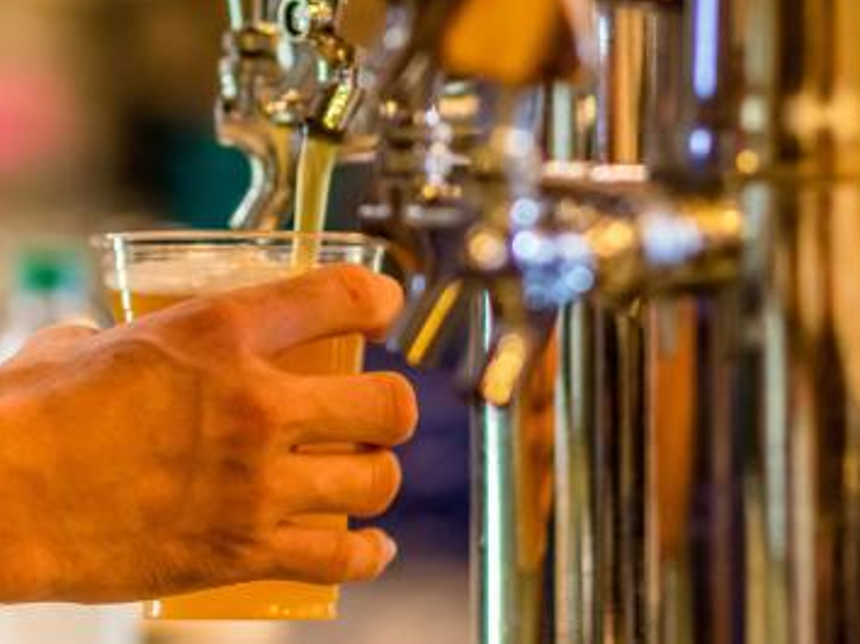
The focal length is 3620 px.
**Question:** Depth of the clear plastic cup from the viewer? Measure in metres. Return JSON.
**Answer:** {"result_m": 1.139}

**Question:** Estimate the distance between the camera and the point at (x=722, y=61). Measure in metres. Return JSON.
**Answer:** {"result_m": 0.953}

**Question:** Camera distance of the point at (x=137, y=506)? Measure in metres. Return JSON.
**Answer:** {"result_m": 1.041}

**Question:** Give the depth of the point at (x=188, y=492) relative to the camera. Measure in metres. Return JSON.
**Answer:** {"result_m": 1.044}

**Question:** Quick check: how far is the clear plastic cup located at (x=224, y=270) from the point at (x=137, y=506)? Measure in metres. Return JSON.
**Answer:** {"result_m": 0.120}

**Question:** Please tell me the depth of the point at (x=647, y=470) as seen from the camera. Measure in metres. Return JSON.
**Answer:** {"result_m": 0.988}

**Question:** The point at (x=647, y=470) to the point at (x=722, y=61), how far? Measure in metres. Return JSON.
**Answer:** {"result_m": 0.117}

